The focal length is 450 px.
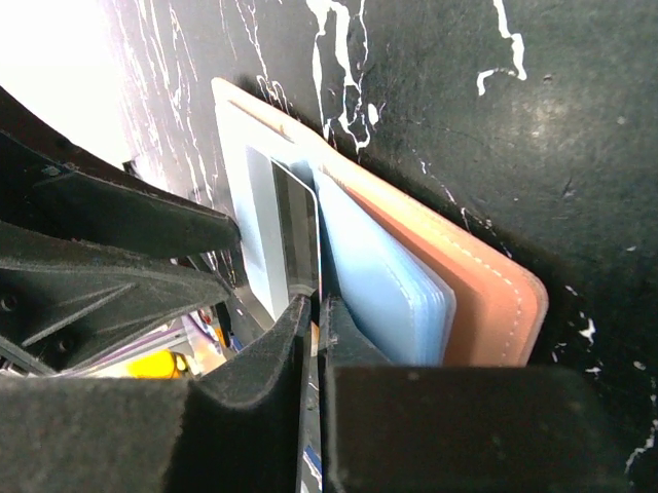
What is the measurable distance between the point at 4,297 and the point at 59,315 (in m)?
0.019

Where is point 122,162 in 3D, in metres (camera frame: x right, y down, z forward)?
(-0.305, -0.124, 0.665)

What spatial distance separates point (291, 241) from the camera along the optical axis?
15.9 cm

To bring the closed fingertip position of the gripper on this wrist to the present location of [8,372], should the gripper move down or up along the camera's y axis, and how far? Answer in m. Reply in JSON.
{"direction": "down", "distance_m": 0.032}

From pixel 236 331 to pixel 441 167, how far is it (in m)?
0.301

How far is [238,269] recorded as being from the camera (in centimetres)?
27.8

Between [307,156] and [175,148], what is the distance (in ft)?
0.760

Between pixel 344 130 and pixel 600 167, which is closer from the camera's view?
pixel 600 167

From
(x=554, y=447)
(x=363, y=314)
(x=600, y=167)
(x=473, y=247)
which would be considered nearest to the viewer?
(x=554, y=447)

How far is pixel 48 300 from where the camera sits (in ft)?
0.580

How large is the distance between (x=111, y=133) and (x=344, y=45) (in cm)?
62.5

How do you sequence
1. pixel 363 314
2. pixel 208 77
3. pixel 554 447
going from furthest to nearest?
1. pixel 208 77
2. pixel 363 314
3. pixel 554 447

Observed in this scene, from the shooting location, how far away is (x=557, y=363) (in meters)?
0.082

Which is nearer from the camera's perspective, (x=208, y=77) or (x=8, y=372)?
(x=8, y=372)

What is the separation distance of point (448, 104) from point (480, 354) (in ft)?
0.165

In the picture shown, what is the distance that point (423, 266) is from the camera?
0.306 feet

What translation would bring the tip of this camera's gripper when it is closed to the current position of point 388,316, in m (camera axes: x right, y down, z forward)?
(0.018, -0.003, -0.049)

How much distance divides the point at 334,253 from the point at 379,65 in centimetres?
5.1

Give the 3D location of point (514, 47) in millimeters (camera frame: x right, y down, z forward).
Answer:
(29, -31, 70)

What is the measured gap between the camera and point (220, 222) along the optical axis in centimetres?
20.3

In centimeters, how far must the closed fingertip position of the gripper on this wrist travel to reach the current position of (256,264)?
5.9

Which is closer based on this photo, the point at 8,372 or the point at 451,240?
the point at 451,240

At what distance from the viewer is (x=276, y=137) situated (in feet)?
0.479

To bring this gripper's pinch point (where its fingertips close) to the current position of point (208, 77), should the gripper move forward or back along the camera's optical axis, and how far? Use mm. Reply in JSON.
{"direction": "forward", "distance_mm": 61}

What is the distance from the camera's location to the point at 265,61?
5.92 inches

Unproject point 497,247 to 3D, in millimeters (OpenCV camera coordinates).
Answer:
(33, 0, 86)

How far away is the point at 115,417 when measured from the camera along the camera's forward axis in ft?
0.104
